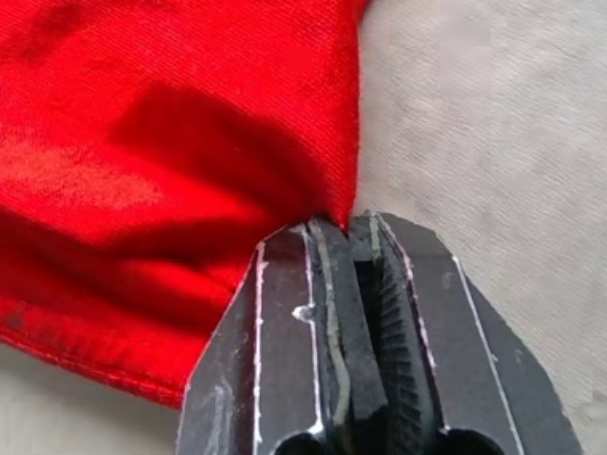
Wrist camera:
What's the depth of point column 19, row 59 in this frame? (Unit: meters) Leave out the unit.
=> 0.108
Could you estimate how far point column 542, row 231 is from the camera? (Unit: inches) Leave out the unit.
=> 4.0
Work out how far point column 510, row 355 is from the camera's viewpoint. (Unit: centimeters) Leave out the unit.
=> 6.9
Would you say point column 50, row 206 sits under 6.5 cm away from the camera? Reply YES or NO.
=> NO.
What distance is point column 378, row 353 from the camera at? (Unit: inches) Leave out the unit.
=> 3.3
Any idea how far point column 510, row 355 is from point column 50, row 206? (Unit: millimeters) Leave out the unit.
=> 70
